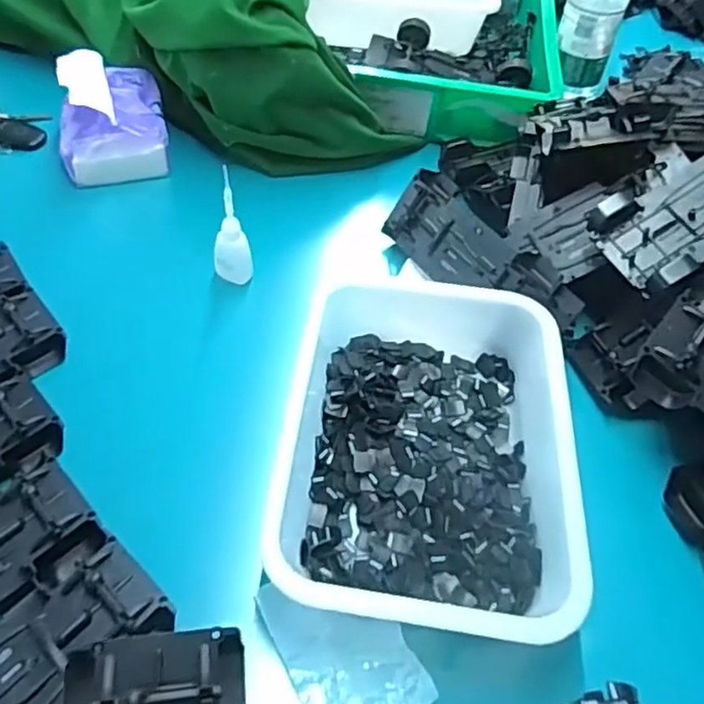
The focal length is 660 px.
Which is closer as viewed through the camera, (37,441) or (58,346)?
(37,441)

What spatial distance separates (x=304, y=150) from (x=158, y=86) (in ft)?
0.624

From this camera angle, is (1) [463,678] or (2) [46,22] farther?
(2) [46,22]

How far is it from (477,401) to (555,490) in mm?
109

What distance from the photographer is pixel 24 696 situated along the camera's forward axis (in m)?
0.370

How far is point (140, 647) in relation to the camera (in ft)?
0.995

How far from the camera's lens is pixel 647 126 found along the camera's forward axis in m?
0.518

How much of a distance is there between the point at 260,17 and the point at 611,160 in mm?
344

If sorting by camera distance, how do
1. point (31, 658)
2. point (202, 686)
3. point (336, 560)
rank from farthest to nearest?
point (336, 560) > point (31, 658) > point (202, 686)

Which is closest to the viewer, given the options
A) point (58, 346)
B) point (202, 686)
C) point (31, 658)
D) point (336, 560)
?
point (202, 686)

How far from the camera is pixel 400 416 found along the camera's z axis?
1.646 ft

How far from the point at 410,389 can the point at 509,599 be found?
16.4 cm

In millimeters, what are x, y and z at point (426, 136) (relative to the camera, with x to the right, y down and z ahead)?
(85, -248, 732)

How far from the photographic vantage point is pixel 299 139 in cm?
65.7

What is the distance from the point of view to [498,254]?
0.544m

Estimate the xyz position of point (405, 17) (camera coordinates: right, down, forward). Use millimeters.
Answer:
(62, -389, 726)

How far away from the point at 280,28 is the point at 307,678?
1.677ft

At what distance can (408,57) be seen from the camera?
0.709m

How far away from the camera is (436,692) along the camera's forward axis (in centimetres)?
40.5

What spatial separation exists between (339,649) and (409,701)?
47mm

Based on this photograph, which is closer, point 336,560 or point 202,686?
point 202,686

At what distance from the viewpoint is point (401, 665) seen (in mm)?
413

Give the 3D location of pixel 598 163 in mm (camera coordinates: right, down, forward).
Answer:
(221, -171, 583)
